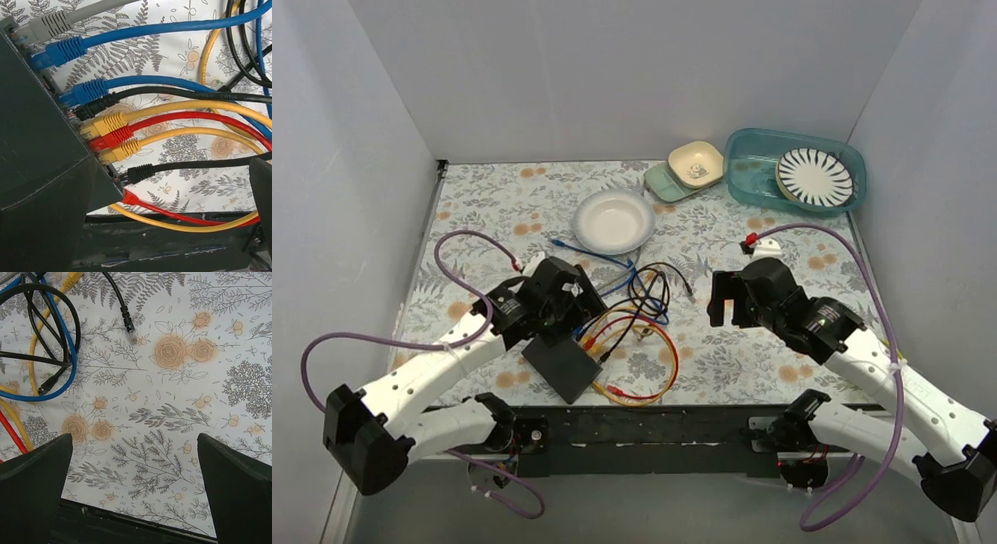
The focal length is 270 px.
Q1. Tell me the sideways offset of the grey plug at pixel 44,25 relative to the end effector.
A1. 0.074 meters left.

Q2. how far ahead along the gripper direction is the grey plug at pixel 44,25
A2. 0.063 meters.

